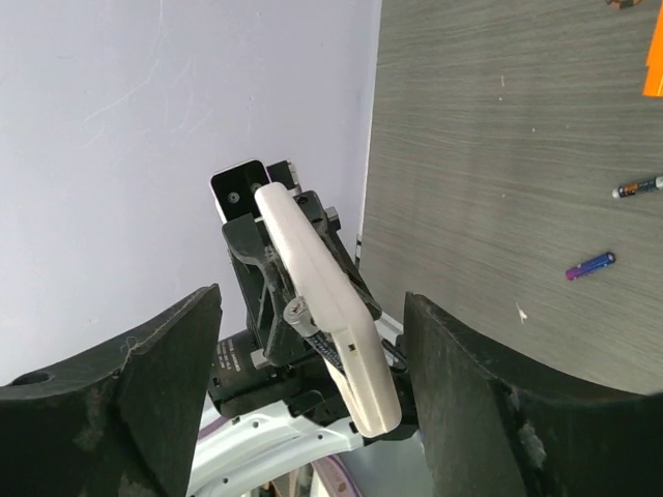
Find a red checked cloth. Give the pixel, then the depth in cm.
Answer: no red checked cloth visible
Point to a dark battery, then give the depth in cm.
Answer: (x=300, y=313), 14.4 cm
